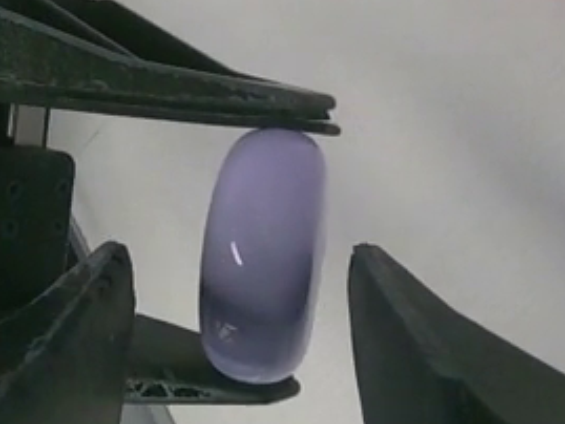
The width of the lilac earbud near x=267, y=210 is 20 millimetres.
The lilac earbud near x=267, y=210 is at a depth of 141 millimetres.
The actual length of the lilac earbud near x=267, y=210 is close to 46 millimetres.
